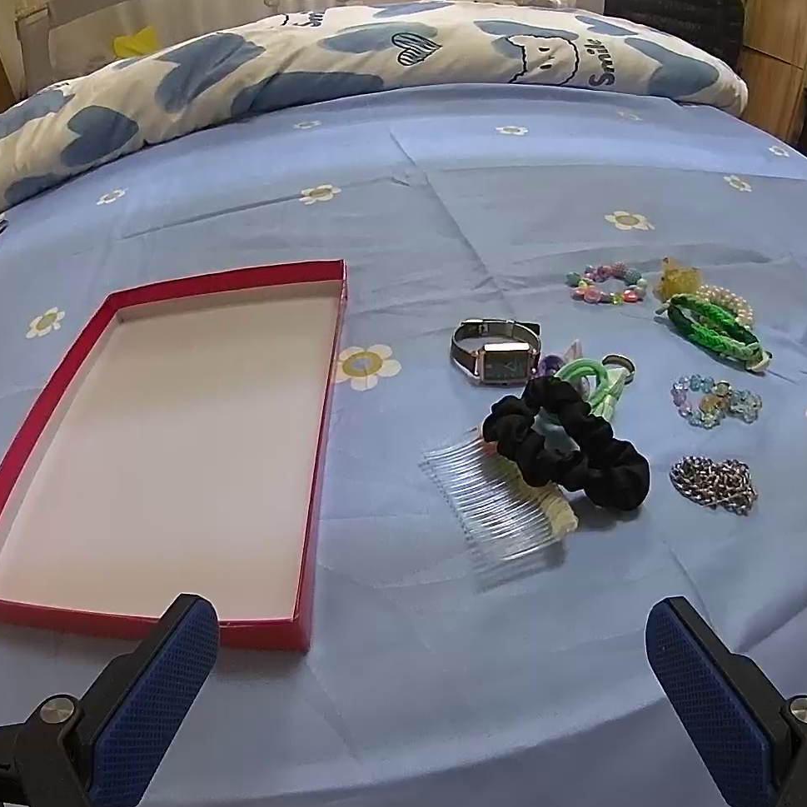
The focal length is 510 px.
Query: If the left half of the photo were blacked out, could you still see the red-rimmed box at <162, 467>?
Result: No
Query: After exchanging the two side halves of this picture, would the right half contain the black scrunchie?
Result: No
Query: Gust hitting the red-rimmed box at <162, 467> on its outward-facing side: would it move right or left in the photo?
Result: Right
